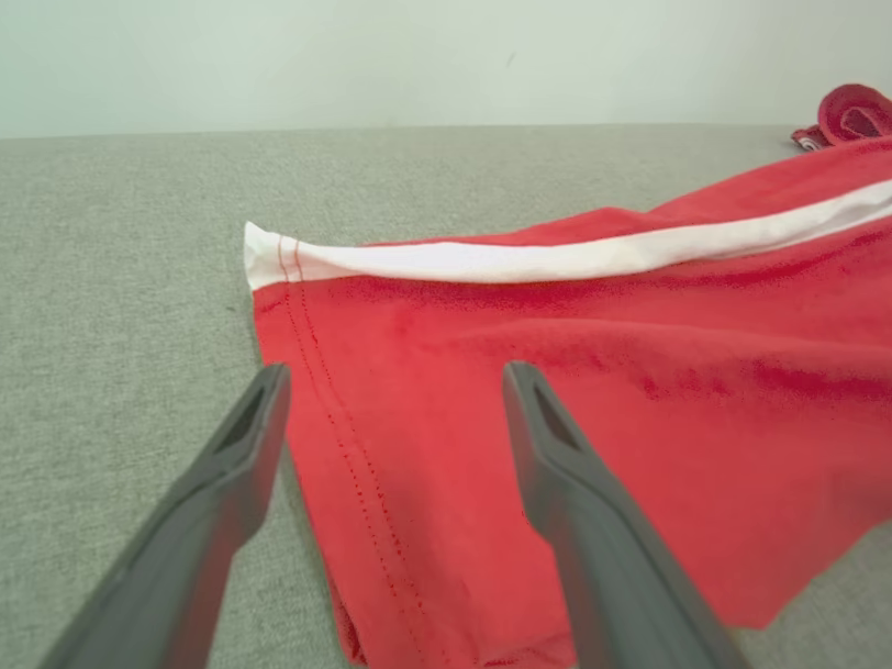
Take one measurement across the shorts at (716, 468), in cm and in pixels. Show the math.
Physical size ≈ 14.6 cm
Endpoints: (656, 207), (753, 628)
Apparent size = √((753 − 656)² + (628 − 207)²) = 432 px
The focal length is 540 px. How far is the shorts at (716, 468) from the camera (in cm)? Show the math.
Distance = focal length × physical size ÷ apparent size = 540 × 14.6 ÷ 432 = 18.2 cm
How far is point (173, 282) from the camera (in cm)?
19.8
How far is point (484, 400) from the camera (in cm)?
16.7
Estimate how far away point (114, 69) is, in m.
0.401
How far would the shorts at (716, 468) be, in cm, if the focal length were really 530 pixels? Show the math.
Distance = focal length × physical size ÷ apparent size = 530 × 14.6 ÷ 432 = 17.9 cm
